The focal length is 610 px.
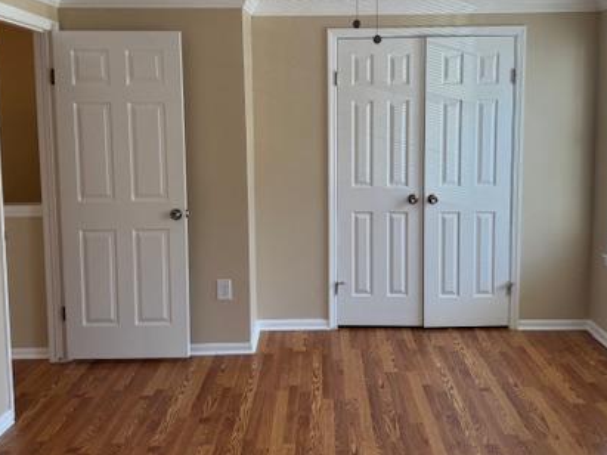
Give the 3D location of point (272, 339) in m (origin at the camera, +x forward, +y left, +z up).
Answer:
(4.17, 0.20, -0.74)

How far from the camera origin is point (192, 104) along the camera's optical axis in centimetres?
367

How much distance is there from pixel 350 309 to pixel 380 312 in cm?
21

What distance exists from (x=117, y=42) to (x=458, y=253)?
2551 millimetres

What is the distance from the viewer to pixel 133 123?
3578mm

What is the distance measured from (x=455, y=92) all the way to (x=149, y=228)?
84.0 inches

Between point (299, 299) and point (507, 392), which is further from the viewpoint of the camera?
point (299, 299)

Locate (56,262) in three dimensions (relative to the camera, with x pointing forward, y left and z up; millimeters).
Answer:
(3768, 1476, -202)

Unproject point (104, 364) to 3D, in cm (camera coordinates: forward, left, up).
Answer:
(384, 121, -82)

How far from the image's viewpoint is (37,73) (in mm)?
3558

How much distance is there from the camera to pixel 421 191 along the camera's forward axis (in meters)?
4.09

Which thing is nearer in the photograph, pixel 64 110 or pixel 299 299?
pixel 64 110

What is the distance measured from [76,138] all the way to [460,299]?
2.68 meters

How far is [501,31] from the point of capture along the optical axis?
12.7 feet

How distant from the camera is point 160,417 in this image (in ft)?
10.4

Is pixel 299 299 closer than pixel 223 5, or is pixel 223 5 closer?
pixel 223 5

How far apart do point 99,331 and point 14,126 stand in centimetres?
140

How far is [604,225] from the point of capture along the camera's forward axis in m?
3.84

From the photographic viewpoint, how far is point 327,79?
3982 mm

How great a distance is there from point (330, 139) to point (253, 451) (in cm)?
204

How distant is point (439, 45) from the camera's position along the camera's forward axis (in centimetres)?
390
